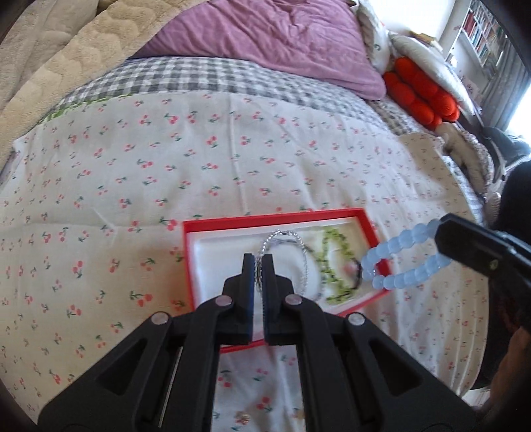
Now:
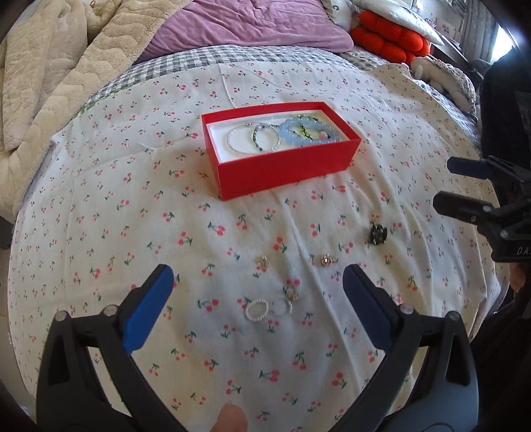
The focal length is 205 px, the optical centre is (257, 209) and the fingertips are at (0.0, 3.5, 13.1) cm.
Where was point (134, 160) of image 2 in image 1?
[87, 238]
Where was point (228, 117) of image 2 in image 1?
[226, 226]
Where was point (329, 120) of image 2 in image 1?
[362, 234]
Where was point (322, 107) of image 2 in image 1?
[358, 214]
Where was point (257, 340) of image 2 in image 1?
out of view
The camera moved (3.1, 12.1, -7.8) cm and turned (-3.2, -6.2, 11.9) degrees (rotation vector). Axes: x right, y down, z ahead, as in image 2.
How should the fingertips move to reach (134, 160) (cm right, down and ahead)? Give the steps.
In image 1: (87, 238)
Lens distortion: too large to triangulate
Depth ≈ 24.6 cm
Right of the camera ≈ -17.3 cm
Down from the camera ≈ -7.0 cm
Offset = (right, down, depth) - fingertips = (-17.3, -7.0, 24.6) - (0.0, 3.5, 13.1) = (-17.3, -10.5, 11.5) cm
Between the fingers? no
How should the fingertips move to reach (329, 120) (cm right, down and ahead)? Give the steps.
In image 1: (362, 234)
Lens distortion: too large to triangulate
Depth ≈ 25.7 cm
Right of the camera ≈ 10.3 cm
Down from the camera ≈ -12.6 cm
Offset = (right, down, depth) - fingertips = (10.3, -12.6, 25.7) - (0.0, 3.5, 13.1) = (10.3, -16.1, 12.6) cm
Between the fingers? no
